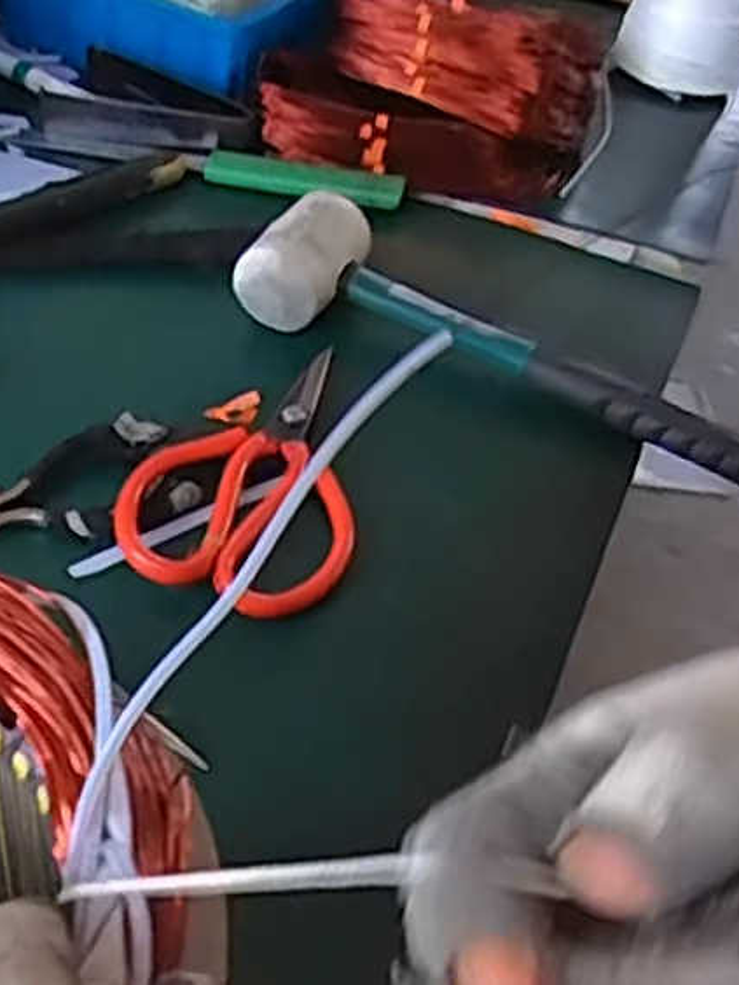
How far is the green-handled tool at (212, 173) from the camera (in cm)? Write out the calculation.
Opposite edges: (19, 138), (403, 196)
Real span across the view ≈ 23.1 cm
Apparent span = √((403 − 19)² + (196 − 138)²) = 388 px
Focal length ≈ 1160 px
Depth = focal length × real span / apparent span = 1160 × 23.1 / 388 = 69.1 cm
